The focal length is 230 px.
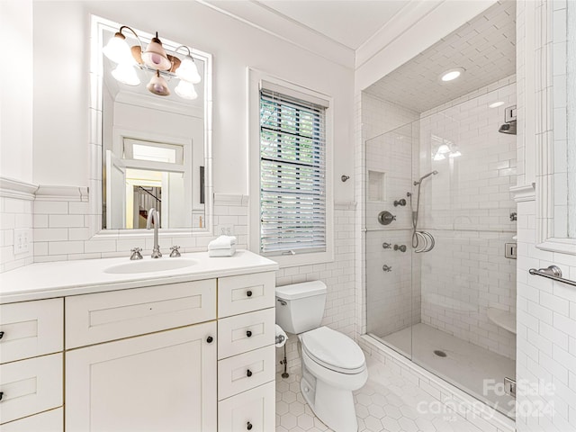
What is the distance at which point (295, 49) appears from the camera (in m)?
1.87

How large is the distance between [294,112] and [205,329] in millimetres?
1666

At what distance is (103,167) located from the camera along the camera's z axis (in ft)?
4.22

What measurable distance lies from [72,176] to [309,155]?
153 centimetres

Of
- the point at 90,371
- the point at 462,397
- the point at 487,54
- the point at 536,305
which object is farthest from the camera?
the point at 487,54

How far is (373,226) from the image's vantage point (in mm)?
2207

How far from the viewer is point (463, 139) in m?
2.01

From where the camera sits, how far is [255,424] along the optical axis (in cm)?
111

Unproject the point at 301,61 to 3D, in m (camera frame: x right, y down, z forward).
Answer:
(0.11, -1.26, 1.90)

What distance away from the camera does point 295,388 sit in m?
1.68

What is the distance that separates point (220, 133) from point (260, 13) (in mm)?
952

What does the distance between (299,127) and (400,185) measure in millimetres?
1118

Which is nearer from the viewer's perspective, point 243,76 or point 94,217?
point 94,217

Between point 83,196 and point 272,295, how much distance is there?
112 centimetres

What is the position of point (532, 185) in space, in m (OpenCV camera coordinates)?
(1.15, -0.14, 1.10)

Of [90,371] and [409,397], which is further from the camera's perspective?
[409,397]

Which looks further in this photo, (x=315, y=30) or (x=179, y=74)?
(x=315, y=30)

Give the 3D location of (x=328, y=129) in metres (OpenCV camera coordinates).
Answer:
(0.36, -0.76, 2.04)

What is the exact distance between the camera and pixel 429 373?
1.66 m

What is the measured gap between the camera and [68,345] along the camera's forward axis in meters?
0.78

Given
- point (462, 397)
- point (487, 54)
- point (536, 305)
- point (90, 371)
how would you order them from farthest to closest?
point (487, 54) > point (462, 397) > point (536, 305) > point (90, 371)

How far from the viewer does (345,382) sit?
1.26 metres

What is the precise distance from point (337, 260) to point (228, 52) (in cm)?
182
